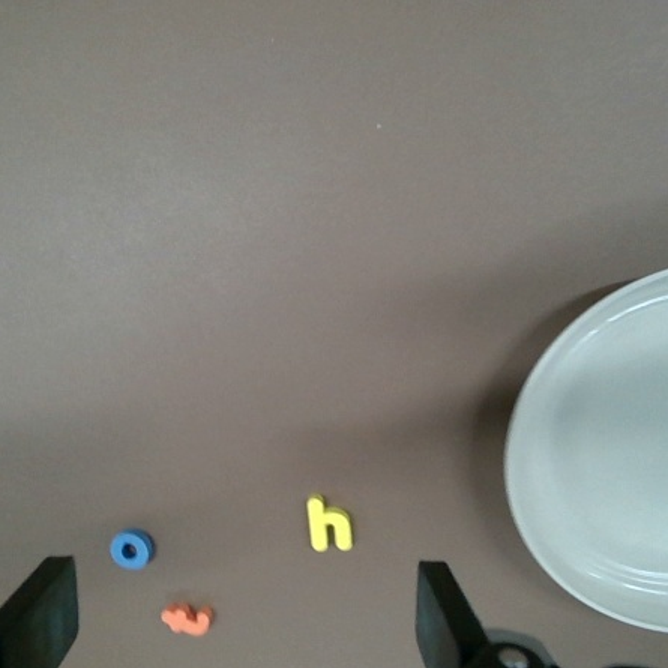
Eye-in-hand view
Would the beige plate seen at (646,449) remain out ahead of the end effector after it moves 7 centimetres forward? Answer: yep
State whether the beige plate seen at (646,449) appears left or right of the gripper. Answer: right
